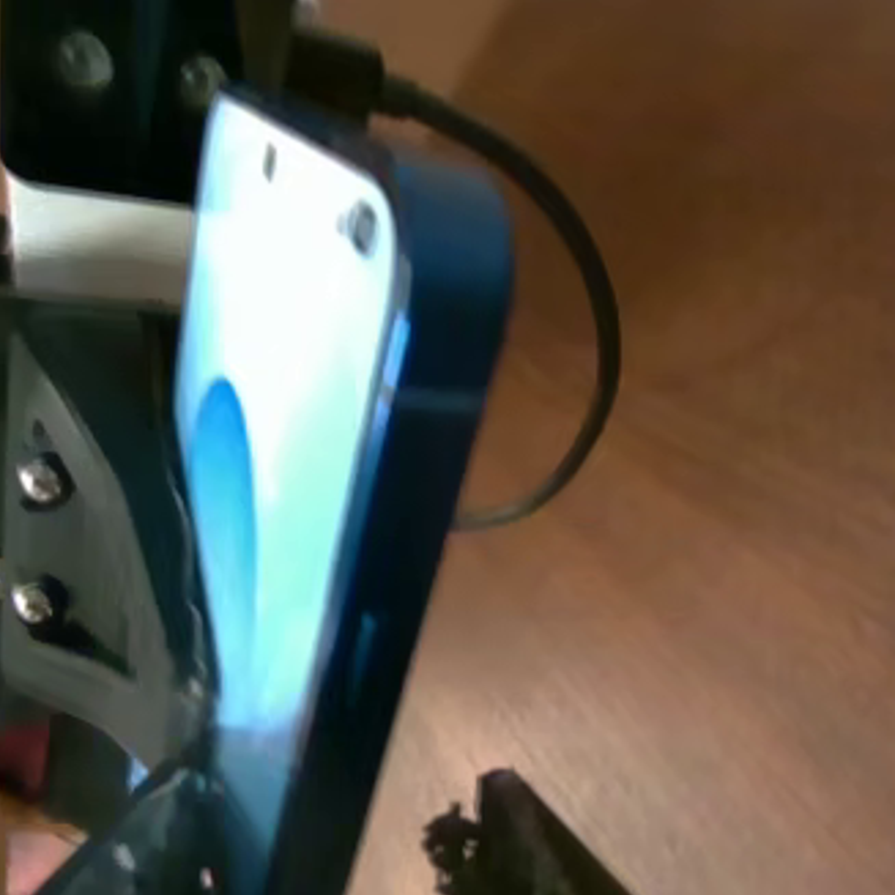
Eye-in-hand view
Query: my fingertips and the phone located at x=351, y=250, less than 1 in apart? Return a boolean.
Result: false
